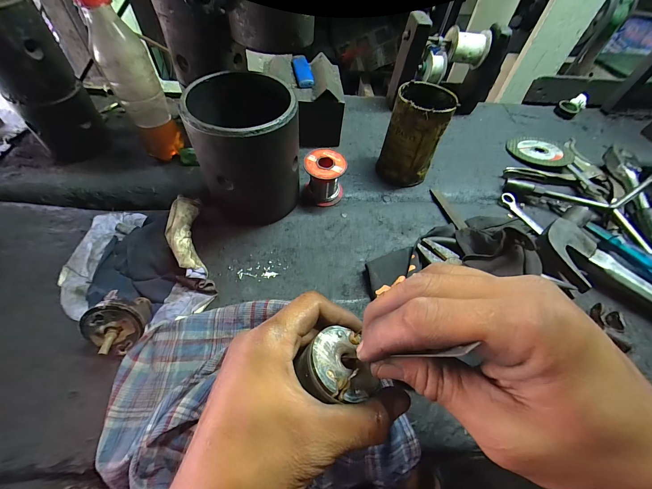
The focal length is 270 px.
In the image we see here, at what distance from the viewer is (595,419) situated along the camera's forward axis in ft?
0.32

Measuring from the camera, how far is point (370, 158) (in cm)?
44.3

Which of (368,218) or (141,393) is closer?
(141,393)

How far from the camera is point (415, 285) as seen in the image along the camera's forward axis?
14.2 cm

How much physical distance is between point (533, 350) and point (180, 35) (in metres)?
0.40

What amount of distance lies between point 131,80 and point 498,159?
0.54m

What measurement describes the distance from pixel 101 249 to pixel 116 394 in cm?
15.9

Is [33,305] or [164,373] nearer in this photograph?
[164,373]

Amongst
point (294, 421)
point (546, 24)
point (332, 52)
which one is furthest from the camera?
point (332, 52)

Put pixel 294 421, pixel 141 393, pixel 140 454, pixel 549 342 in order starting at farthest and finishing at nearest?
pixel 141 393
pixel 140 454
pixel 294 421
pixel 549 342

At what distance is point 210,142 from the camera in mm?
242

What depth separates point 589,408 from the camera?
0.318ft

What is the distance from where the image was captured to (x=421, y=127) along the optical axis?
12.91 inches

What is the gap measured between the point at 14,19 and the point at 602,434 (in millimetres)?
515

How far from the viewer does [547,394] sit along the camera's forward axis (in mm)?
102

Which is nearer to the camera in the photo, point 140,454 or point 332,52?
point 140,454

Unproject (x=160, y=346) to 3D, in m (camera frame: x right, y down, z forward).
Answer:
(-0.151, 0.094, 0.250)

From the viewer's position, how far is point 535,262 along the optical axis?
0.26 m

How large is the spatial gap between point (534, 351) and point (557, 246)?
0.941ft

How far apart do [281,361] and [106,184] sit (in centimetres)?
36.7

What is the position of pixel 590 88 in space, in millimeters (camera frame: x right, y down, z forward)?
(583, -345, 604)

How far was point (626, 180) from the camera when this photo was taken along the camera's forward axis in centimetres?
41.0

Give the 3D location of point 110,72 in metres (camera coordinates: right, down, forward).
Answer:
(-0.236, -0.188, 0.299)
